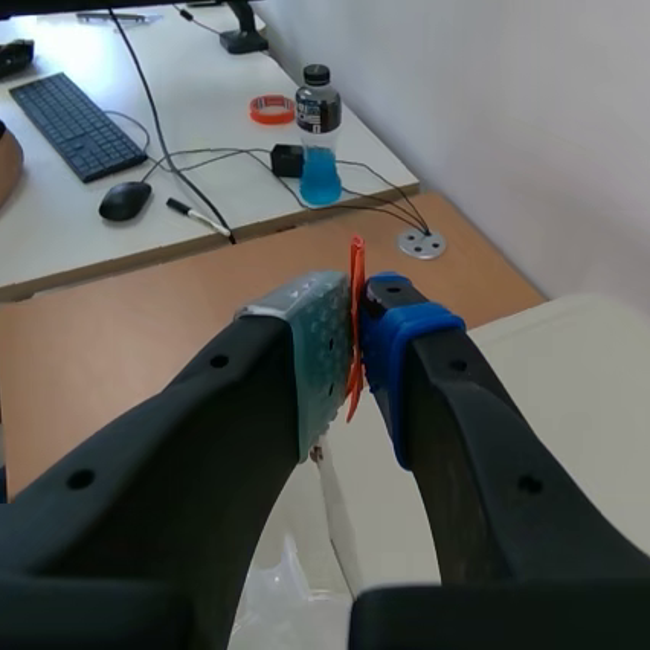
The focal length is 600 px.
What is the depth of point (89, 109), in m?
1.150
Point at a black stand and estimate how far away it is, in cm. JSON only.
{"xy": [241, 40], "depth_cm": 143.7}
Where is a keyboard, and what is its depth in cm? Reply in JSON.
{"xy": [86, 138], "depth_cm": 107.4}
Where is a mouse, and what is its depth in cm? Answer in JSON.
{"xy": [125, 199], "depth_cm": 93.7}
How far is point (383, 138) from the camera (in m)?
1.200
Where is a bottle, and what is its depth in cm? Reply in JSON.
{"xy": [319, 101], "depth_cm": 88.2}
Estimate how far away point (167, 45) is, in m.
1.424
